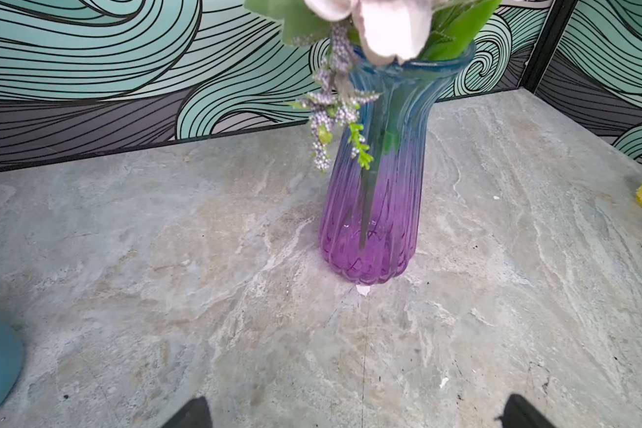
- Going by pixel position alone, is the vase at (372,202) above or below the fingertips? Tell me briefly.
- The vase at (372,202) appears above the fingertips in the picture.
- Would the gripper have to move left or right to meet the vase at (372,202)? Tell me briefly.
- Measured against the claw, the vase at (372,202) lies right.
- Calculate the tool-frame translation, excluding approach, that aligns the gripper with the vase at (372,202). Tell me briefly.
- Go 15 mm right and 26 mm down.
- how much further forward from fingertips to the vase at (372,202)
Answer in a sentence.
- The along-axis distance from the fingertips to the vase at (372,202) works out to 193 mm.
